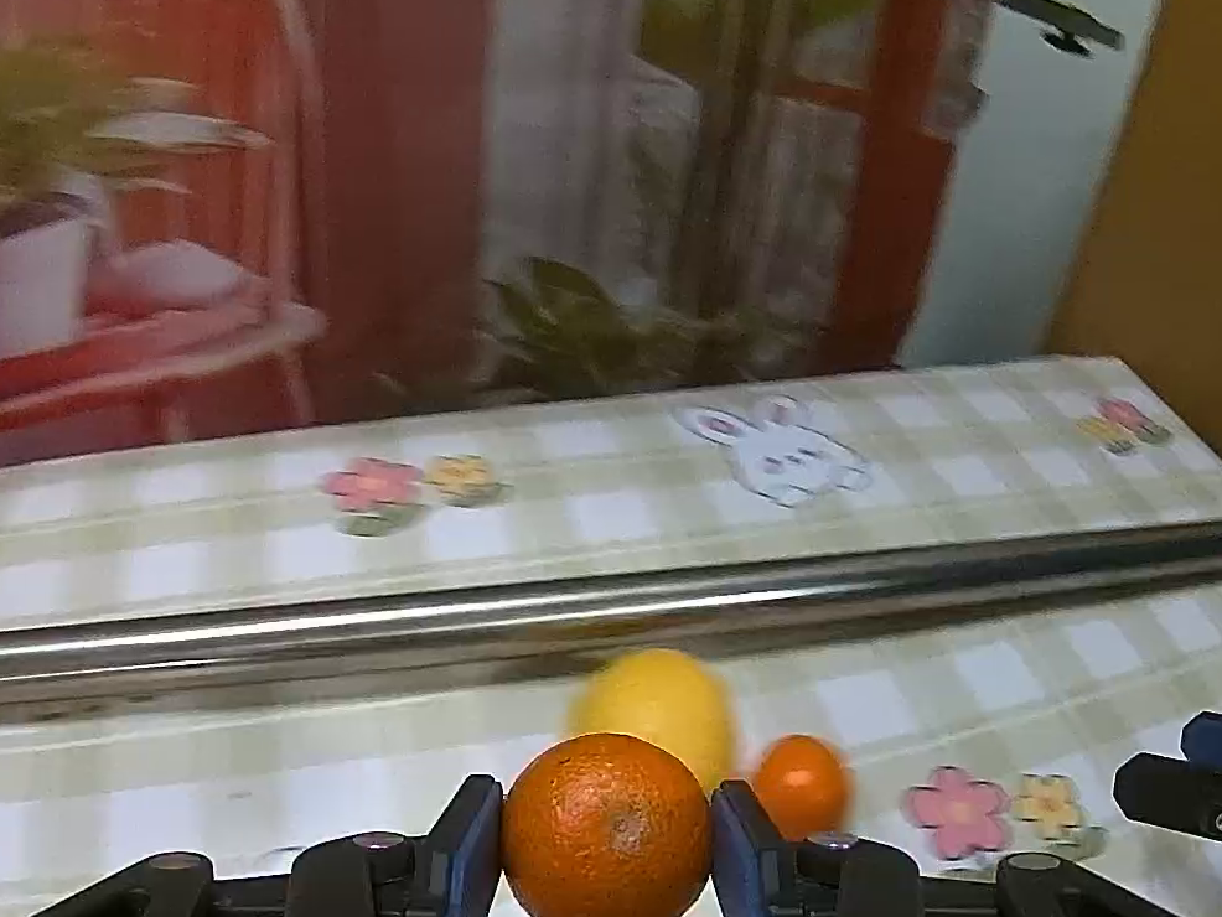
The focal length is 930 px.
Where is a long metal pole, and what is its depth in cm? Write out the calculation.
Pixel: (622, 602)
Edges: (513, 585), (520, 662)
Size in the image = √((520 − 513)² + (662 − 585)²) = 77 px
Physical size ≈ 2.8 cm
Depth = focal length × physical size ÷ size in the image = 930 × 2.8 ÷ 77 = 33.8 cm
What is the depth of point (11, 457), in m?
0.542
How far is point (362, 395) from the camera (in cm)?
63.8
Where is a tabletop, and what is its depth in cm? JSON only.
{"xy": [149, 808], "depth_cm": 27.6}
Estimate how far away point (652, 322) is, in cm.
67.4
